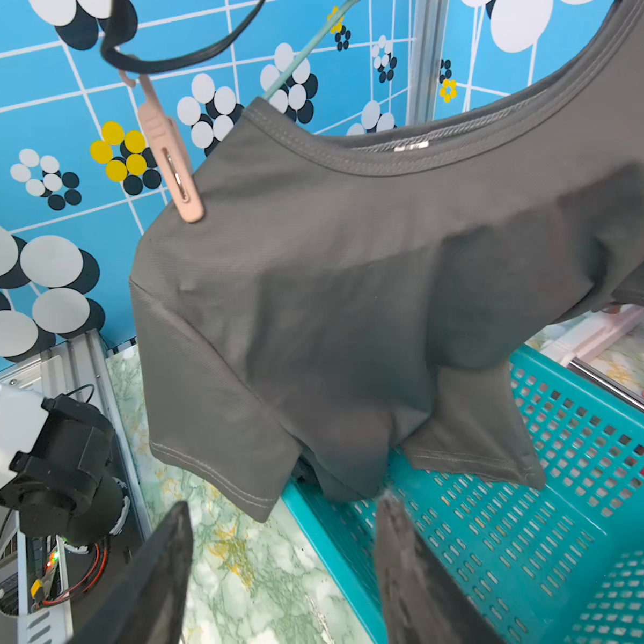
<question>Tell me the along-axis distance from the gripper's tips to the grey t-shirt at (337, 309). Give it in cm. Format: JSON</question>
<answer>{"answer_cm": 15.0}</answer>
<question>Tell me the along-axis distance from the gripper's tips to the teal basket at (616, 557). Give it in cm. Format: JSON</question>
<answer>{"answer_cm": 12.5}</answer>
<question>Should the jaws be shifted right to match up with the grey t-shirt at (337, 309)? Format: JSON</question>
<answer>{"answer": true}</answer>
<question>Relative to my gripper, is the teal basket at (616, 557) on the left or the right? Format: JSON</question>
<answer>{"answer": "right"}</answer>
